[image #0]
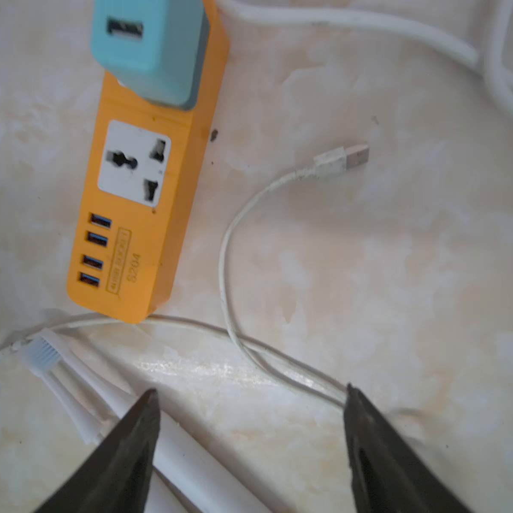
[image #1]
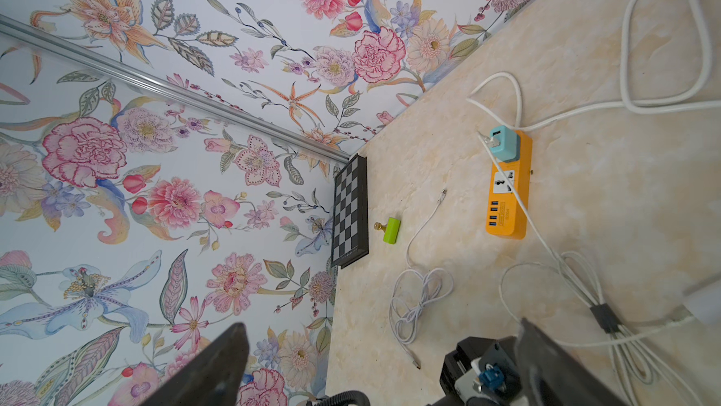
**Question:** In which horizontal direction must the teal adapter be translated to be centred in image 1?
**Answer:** Left

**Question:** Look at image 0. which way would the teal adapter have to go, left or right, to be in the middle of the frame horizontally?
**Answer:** Right

